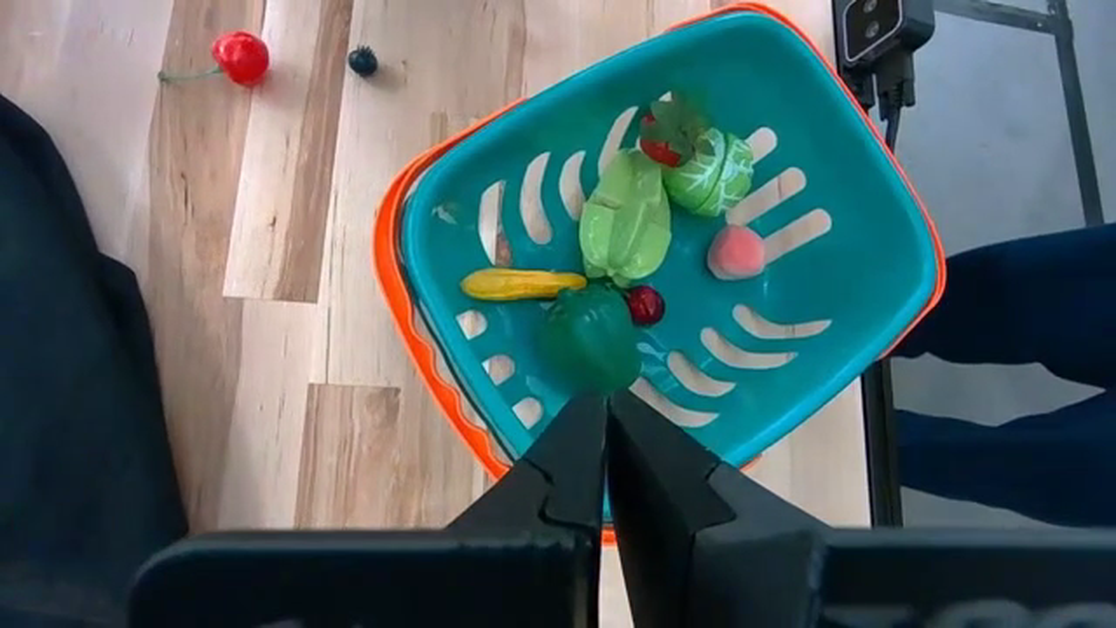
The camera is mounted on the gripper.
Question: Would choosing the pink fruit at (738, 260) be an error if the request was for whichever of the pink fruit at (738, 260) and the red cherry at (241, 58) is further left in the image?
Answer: yes

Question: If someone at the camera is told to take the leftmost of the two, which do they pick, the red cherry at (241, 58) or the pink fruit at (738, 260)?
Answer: the red cherry

